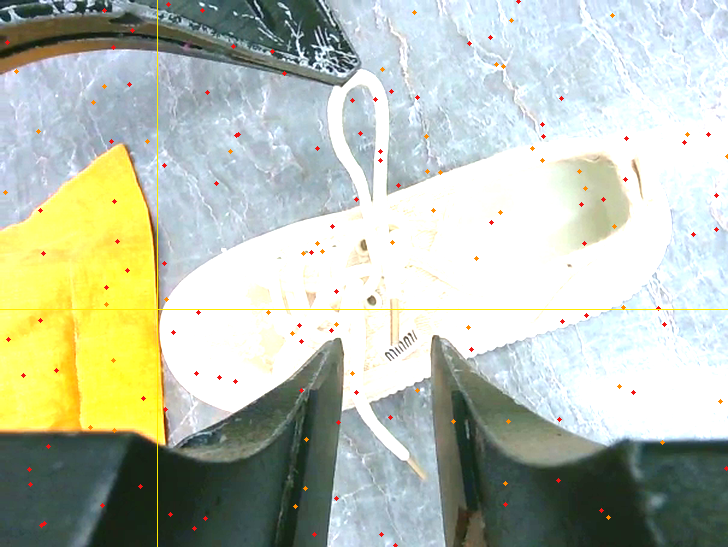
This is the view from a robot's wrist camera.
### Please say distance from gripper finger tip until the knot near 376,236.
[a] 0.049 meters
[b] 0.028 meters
a

